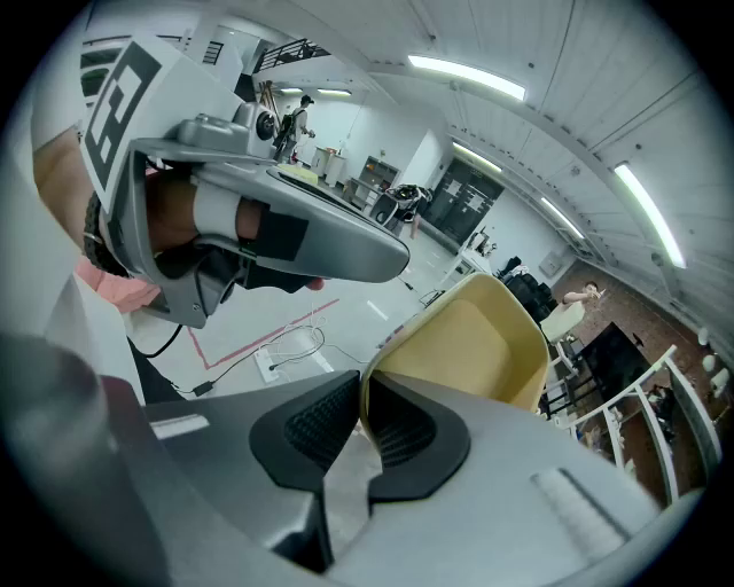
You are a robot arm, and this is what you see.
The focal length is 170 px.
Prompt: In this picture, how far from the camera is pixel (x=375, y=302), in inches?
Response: 74.7

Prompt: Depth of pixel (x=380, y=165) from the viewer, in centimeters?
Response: 331.2

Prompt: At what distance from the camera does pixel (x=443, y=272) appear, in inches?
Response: 138.2

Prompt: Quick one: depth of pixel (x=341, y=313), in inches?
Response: 61.7

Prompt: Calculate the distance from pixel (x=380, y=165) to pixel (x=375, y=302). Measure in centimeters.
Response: 316.8

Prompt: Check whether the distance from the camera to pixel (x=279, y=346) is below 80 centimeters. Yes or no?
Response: no

